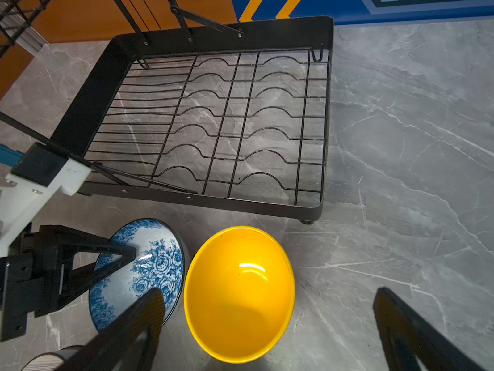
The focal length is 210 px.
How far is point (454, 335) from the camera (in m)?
0.21
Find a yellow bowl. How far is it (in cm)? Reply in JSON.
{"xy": [239, 292], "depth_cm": 23.9}
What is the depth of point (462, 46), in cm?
33.5
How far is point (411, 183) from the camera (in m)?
0.27
